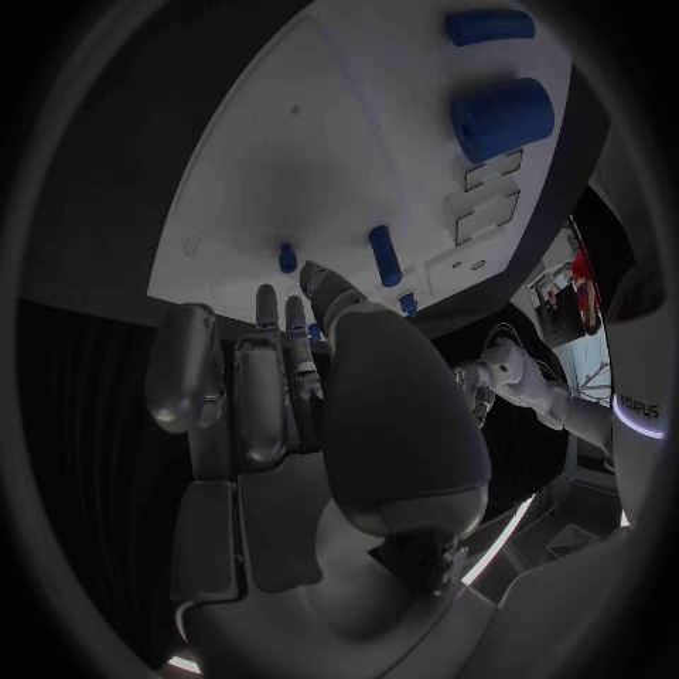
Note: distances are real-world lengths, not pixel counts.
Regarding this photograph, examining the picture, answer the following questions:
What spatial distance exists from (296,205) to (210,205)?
51mm

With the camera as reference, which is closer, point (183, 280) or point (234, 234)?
point (234, 234)

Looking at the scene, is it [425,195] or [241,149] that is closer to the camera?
[241,149]

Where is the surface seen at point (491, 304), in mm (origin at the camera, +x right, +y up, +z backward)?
(501, 88, -486)

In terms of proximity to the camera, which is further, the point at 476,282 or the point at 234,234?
the point at 476,282

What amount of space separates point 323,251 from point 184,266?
0.12m

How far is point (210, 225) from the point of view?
0.09 meters

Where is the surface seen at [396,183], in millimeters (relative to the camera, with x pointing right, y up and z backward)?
(44, 89, -115)

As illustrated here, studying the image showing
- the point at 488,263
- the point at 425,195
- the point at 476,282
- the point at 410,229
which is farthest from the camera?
the point at 476,282

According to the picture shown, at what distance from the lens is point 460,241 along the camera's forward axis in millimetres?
152

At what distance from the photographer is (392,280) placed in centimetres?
13.0

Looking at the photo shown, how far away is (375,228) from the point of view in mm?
134

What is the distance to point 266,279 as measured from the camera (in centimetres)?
17.5

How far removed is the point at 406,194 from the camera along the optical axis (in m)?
0.12

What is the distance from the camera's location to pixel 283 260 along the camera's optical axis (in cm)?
12.5

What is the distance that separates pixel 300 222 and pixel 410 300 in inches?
8.08

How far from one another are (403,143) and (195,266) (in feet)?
0.57

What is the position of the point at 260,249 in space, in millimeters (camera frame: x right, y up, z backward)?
(-54, 52, -126)

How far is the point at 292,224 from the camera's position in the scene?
0.12 meters

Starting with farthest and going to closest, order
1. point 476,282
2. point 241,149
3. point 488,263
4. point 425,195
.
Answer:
point 476,282 → point 488,263 → point 425,195 → point 241,149

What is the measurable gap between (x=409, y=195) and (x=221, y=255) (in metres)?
0.15

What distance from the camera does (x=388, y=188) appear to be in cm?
10.5

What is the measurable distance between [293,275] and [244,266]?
46 millimetres
